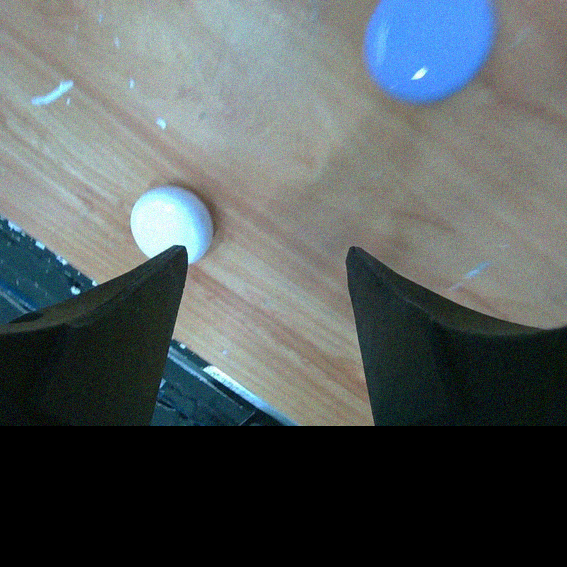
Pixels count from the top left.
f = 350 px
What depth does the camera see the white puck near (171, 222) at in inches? Around 7.7 inches.
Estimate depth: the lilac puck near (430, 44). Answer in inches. That's 5.3 inches.
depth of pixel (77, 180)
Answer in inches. Pixel (77, 180) sits about 8.7 inches away.
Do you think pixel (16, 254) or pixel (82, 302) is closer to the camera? The closer one is pixel (82, 302).
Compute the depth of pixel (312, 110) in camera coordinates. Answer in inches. The depth is 6.8 inches.
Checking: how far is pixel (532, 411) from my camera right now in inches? Pixel (532, 411) sits about 1.9 inches away.
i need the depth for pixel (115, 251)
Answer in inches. Roughly 9.4 inches.
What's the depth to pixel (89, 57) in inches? Maybe 7.4 inches.
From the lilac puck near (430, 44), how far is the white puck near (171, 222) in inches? I'd say 6.0 inches.
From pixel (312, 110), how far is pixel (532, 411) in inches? I'd say 5.9 inches.
